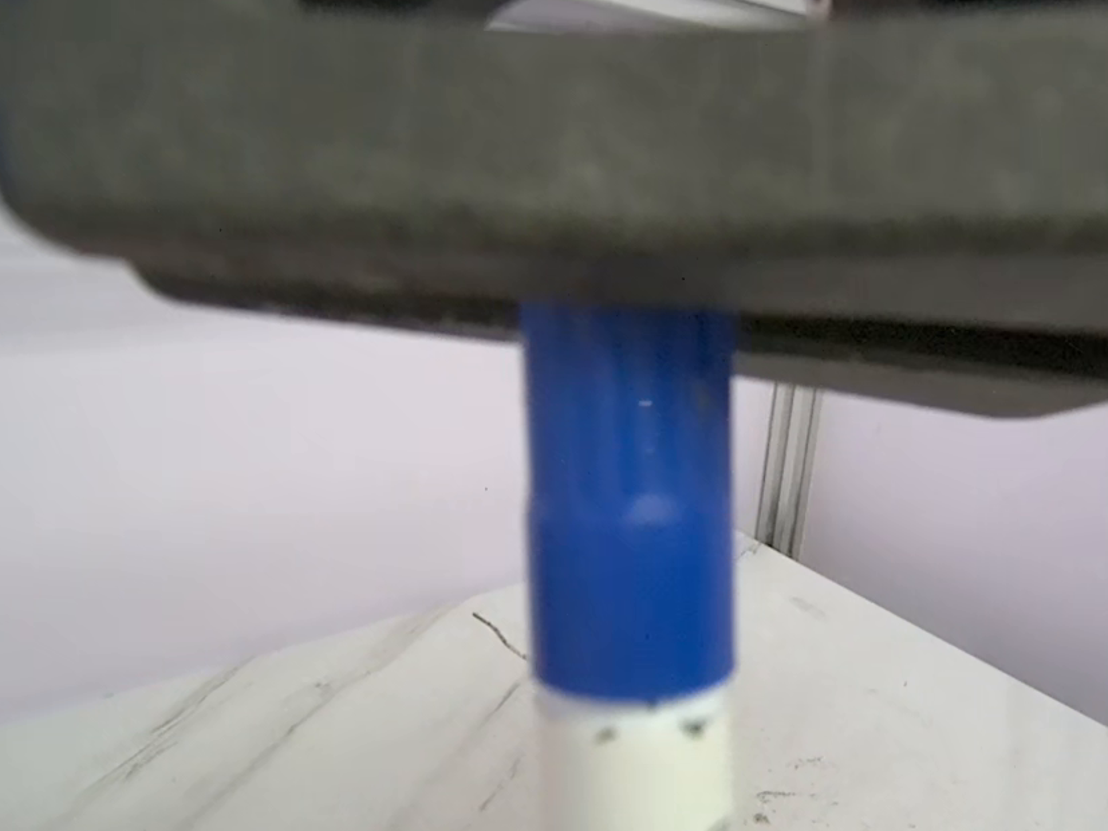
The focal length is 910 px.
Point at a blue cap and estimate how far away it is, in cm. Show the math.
Pixel: (627, 374)
Edges: (529, 503), (729, 503)
Size in pixels = 729 − 529 = 200 px
True size ≈ 1.2 cm
Depth = focal length × true size / size in pixels = 910 × 1.2 / 200 = 5.5 cm
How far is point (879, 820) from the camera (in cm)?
47.2
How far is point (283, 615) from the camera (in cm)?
55.0
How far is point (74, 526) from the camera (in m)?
0.459
